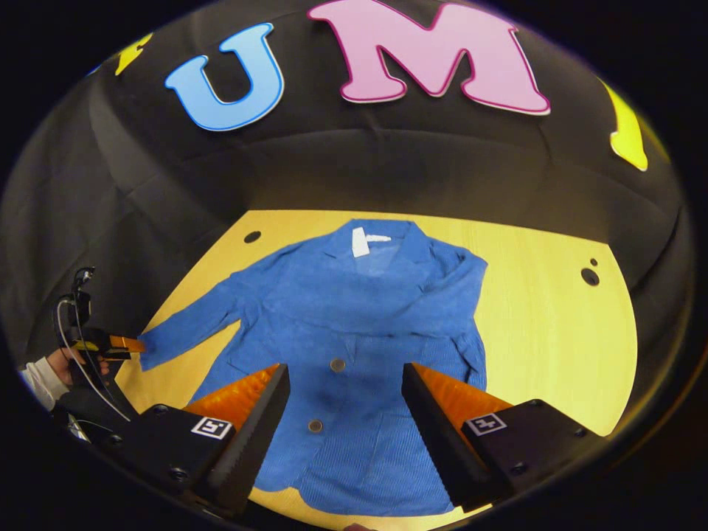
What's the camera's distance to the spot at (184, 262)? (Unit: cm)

71.1 cm.

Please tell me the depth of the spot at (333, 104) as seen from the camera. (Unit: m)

0.341 m.

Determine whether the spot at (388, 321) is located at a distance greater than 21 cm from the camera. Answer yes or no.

Yes.

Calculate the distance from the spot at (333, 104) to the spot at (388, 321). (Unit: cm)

44.4 cm.

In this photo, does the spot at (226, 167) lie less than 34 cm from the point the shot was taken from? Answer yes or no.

No.

